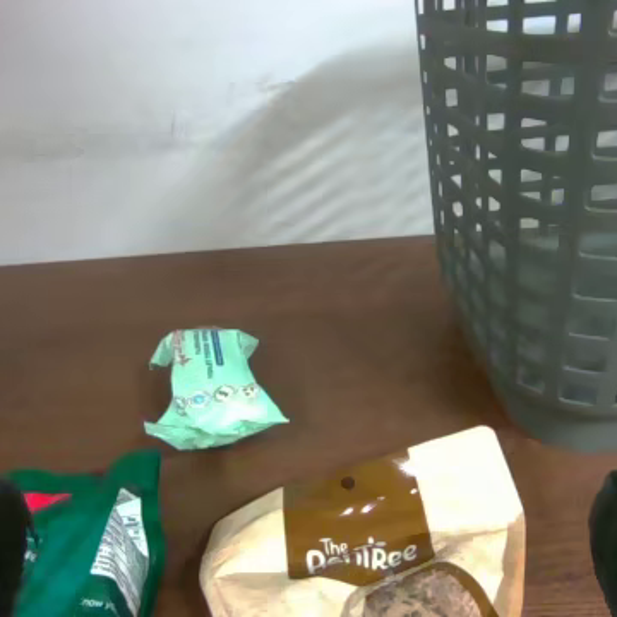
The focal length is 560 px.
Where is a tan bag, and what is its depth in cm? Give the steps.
Position in the image: (388, 539)
Edge pixels: (220, 521), (523, 521)
Apparent span = 523 − 220 = 303 px
Actual span ≈ 14.9 cm
Depth = focal length × actual span / apparent span = 560 × 14.9 / 303 = 27.5 cm
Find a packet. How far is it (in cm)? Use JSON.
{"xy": [221, 410], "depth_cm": 33.5}
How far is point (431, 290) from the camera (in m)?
0.513
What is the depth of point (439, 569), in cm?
22.8
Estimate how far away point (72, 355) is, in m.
0.466
